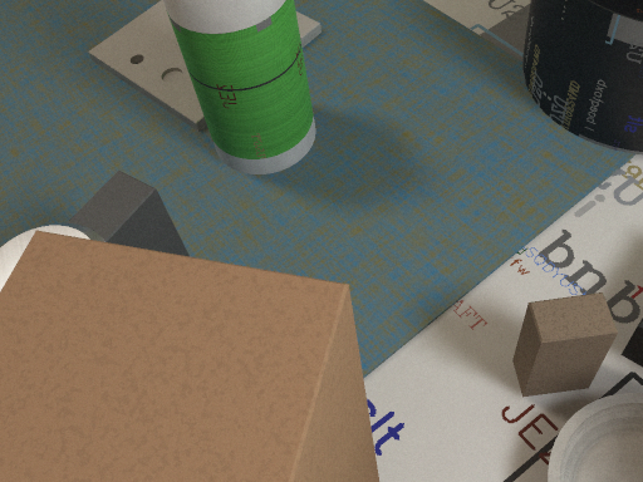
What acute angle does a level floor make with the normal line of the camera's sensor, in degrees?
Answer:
55
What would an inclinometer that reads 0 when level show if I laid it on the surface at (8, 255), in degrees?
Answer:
0
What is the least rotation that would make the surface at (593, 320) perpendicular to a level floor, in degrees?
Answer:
90
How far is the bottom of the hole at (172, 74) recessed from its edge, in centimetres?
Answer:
0.3
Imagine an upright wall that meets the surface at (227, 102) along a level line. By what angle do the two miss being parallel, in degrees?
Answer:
0
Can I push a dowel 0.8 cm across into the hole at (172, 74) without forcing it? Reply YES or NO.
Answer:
YES
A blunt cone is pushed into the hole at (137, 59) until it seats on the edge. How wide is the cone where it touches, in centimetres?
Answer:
1.0
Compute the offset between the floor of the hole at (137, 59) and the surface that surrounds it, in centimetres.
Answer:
0.6
